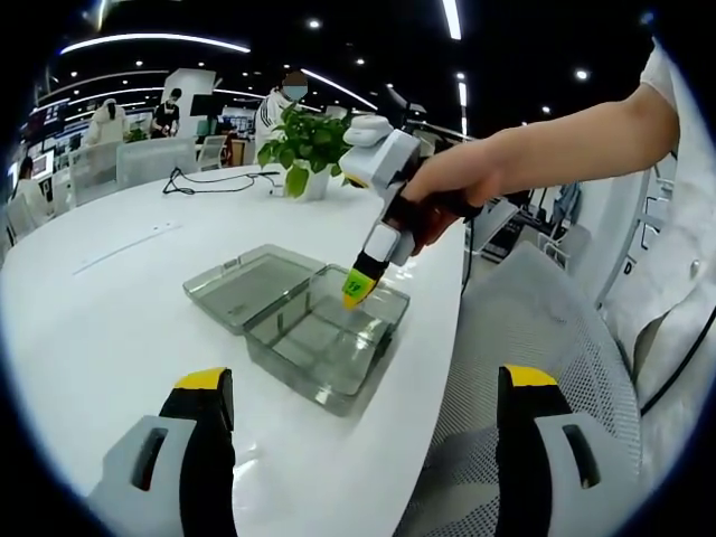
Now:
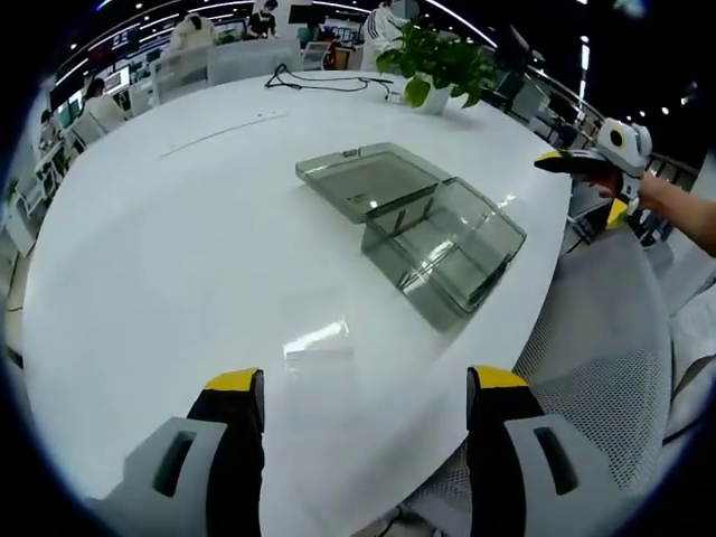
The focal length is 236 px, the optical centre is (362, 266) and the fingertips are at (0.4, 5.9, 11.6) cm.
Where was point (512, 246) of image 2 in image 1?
[397, 312]
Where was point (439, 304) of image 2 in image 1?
[333, 392]
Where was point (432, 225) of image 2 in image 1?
[316, 317]
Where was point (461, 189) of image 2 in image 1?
[337, 274]
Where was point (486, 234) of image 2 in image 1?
[370, 309]
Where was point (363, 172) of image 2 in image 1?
[244, 281]
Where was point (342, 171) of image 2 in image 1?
[225, 283]
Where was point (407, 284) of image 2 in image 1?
[297, 383]
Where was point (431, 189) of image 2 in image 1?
[304, 285]
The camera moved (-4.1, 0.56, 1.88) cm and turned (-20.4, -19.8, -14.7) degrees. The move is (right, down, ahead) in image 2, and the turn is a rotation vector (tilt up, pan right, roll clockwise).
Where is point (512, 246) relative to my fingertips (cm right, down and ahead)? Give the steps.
In image 1: (397, 312)
Lens distortion: too large to triangulate
Depth by eye ≈ 23.1 cm
Right of the camera ≈ 17.3 cm
Down from the camera ≈ -2.3 cm
Offset = (right, down, depth) - fingertips = (17.3, -2.3, 23.1) - (0.4, 5.9, 11.6) = (16.9, -8.2, 11.5) cm
Between the fingers? no
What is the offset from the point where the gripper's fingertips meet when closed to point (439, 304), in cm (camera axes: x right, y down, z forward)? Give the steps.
In image 1: (333, 392)
Lens distortion: too large to triangulate
Depth by eye ≈ 16.9 cm
Right of the camera ≈ 5.7 cm
Down from the camera ≈ 2.8 cm
Offset = (right, down, depth) - fingertips = (5.7, 2.8, 16.9) - (0.4, 5.9, 11.6) = (5.3, -3.1, 5.3) cm
Between the fingers? no
